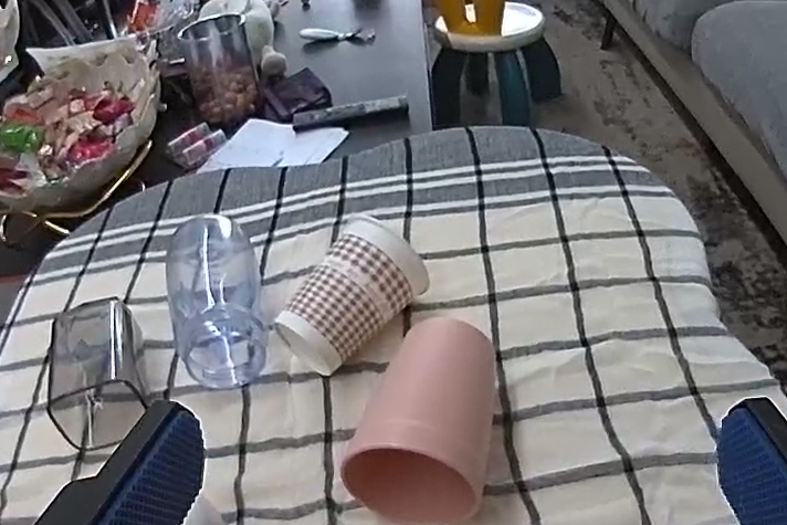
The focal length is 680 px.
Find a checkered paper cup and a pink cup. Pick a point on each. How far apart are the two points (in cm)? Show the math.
Checkered paper cup: pixel (367, 275), depth: about 43.8 cm
Pink cup: pixel (404, 480), depth: about 35.9 cm
Difference across the image: about 11.2 cm
Depth difference = 43.8 - 35.9 = 7.9 cm
Total distance = sqrt(difference across the image^2 + depth difference^2) = sqrt(11.2^2 + 7.9^2) = 13.7 cm
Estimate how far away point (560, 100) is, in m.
1.75
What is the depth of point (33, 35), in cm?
210.7
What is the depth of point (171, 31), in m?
1.12
